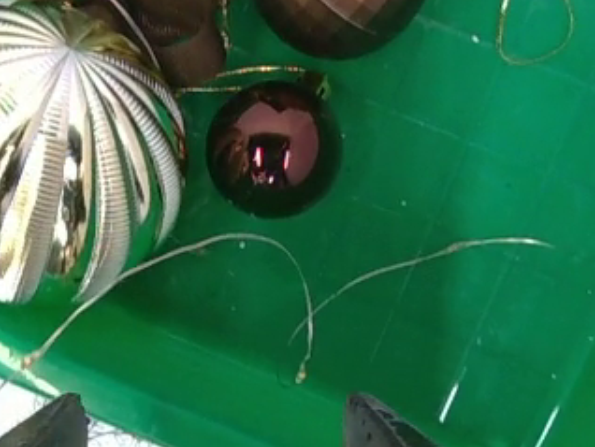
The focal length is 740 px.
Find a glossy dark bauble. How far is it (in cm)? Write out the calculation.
Position in the image: (275, 135)
Edges: (274, 81), (274, 216)
Apparent size = 216 - 81 = 135 px
Physical size ≈ 3.5 cm
Depth = focal length * physical size / apparent size = 740 * 3.5 / 135 = 19.2 cm
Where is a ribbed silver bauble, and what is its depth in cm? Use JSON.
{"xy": [30, 139], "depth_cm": 15.4}
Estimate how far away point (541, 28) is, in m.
0.209
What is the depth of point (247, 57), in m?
0.216
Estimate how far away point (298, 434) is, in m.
0.182
